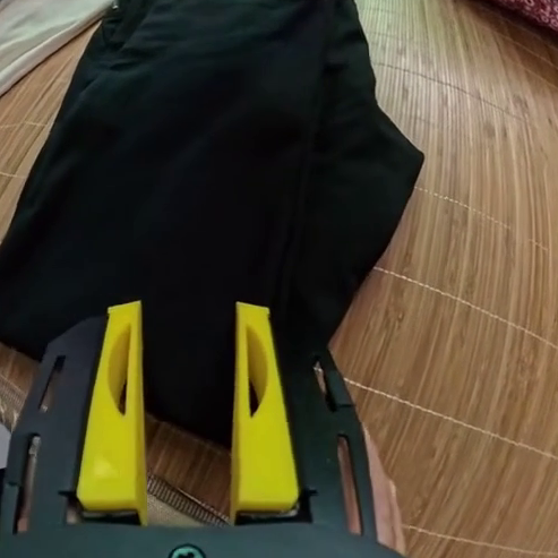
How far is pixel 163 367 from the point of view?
0.460ft

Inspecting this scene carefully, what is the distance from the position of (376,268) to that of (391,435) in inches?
3.31

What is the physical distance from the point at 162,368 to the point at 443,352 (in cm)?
14.3

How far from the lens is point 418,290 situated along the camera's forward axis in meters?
0.165

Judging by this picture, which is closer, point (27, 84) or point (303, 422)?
point (303, 422)

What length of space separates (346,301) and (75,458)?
128 mm

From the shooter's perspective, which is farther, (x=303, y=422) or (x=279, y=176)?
(x=279, y=176)

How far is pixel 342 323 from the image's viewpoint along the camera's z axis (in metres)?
0.160

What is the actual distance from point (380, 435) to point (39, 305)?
7.93 inches

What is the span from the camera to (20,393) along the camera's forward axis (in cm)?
14.5

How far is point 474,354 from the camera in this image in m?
0.155

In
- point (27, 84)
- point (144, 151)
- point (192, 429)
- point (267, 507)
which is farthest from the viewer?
point (27, 84)

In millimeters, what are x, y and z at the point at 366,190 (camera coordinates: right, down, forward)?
(46, -45, 161)

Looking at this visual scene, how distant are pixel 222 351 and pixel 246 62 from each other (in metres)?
0.194

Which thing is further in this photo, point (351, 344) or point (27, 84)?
point (27, 84)

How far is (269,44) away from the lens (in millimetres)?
202

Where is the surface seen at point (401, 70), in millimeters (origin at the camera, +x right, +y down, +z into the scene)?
(104, -161, 218)

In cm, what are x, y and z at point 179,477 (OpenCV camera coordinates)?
(-4.7, 10.3, 13.7)

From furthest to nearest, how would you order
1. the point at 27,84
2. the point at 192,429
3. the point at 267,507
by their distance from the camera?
the point at 27,84, the point at 192,429, the point at 267,507

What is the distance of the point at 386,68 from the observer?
21.8 cm

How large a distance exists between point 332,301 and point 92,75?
26.1 centimetres

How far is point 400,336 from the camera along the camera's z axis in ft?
0.516

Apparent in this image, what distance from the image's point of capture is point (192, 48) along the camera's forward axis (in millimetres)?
208
